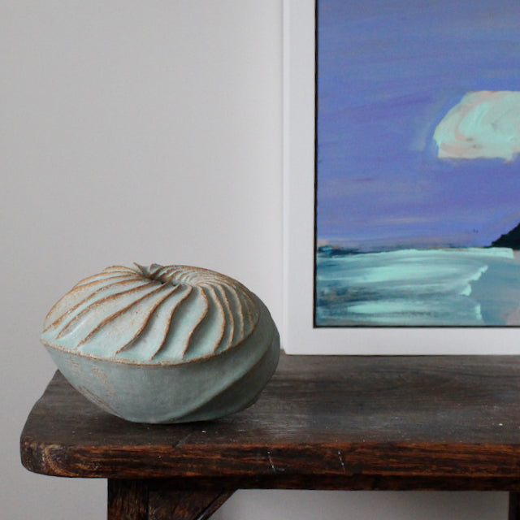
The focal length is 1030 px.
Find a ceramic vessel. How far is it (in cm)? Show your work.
Position in the image: (163, 342)
Endpoints: (43, 332), (279, 353)
Span in pixels = √((279 − 43)² + (353 − 332)²) = 237 px
True span ≈ 18.5 cm
Distance = focal length × true span ÷ span in pixels = 1030 × 18.5 ÷ 237 = 80.4 cm
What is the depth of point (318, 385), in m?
0.975
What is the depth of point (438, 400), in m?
0.924
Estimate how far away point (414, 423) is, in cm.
85.4
